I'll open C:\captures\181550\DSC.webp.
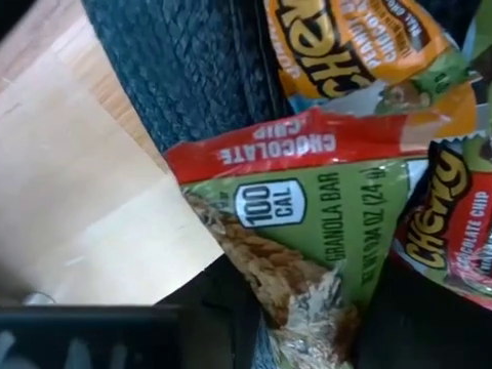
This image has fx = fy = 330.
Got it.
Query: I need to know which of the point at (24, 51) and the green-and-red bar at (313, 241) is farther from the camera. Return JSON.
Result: {"result": "point at (24, 51)"}
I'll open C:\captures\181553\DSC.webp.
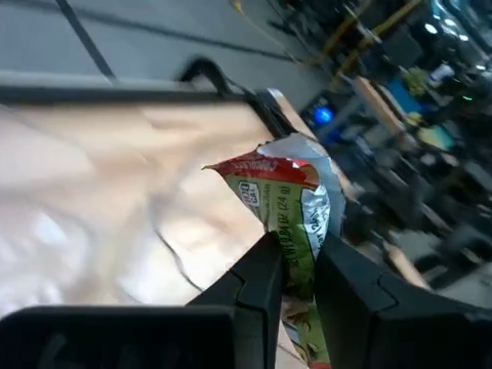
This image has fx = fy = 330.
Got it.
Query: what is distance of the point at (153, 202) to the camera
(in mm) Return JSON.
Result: {"result_mm": 416}
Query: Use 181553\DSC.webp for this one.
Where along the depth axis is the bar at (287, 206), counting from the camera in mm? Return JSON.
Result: {"result_mm": 88}
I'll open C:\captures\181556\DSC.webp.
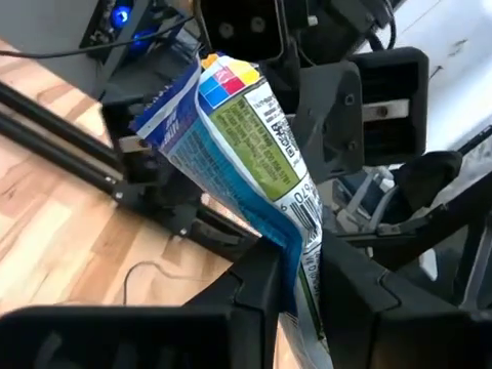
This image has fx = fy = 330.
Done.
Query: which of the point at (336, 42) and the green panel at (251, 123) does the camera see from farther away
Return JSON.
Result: {"result": "point at (336, 42)"}
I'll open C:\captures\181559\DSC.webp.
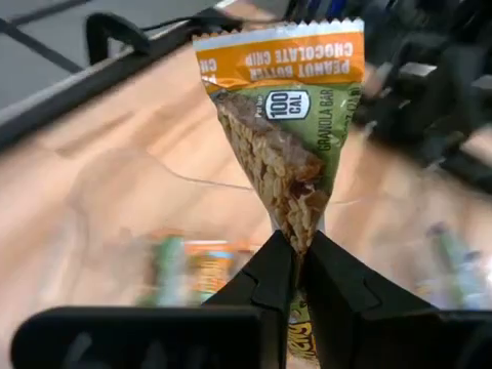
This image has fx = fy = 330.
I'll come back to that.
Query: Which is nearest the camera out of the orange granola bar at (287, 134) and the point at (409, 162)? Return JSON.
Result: {"result": "orange granola bar at (287, 134)"}
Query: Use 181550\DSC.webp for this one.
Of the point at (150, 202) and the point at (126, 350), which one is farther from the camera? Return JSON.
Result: {"result": "point at (150, 202)"}
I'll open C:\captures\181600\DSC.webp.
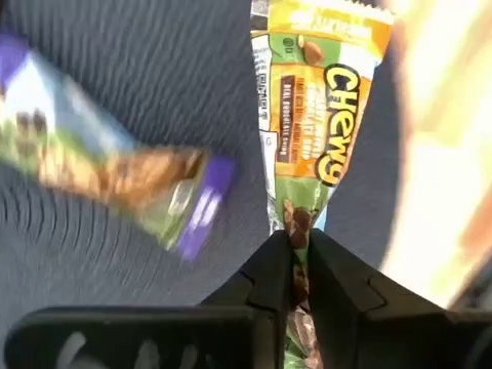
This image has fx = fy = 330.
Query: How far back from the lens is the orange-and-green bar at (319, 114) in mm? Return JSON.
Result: {"result_mm": 90}
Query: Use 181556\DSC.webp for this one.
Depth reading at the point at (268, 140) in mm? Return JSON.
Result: {"result_mm": 84}
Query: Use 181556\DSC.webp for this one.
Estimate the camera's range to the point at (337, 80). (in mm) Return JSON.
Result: {"result_mm": 164}
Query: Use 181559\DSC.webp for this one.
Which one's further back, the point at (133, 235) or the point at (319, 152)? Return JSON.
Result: {"result": "point at (133, 235)"}
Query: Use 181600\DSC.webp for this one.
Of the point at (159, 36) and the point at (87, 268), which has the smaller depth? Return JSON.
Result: {"result": "point at (159, 36)"}
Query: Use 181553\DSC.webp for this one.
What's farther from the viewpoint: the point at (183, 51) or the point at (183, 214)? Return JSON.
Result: {"result": "point at (183, 51)"}
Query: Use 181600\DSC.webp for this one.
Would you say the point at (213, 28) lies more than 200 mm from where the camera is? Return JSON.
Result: {"result": false}
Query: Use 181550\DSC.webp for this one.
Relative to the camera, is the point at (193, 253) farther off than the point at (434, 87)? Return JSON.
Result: {"result": true}
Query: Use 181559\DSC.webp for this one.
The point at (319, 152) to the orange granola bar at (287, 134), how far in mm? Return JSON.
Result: {"result_mm": 10}
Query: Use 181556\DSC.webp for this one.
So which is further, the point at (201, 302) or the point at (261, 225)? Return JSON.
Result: {"result": "point at (261, 225)"}
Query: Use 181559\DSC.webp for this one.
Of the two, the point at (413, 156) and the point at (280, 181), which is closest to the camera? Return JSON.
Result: {"result": "point at (280, 181)"}
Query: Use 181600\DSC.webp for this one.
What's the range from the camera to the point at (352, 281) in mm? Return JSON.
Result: {"result_mm": 68}
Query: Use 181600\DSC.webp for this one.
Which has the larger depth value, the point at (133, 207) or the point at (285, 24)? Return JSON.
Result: {"result": "point at (133, 207)"}
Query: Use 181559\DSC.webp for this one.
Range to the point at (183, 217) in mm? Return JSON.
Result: {"result_mm": 342}
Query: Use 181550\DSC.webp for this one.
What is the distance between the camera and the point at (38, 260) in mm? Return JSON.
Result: {"result_mm": 143}
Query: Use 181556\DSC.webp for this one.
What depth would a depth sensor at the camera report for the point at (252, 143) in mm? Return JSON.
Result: {"result_mm": 84}
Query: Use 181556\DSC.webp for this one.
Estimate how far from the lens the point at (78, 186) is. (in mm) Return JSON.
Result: {"result_mm": 482}
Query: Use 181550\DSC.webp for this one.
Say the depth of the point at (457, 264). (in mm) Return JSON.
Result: {"result_mm": 87}
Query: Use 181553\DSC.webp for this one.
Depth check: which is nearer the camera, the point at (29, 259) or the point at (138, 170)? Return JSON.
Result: {"result": "point at (29, 259)"}
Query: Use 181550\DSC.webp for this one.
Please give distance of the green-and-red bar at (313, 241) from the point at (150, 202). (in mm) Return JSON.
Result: {"result_mm": 74}
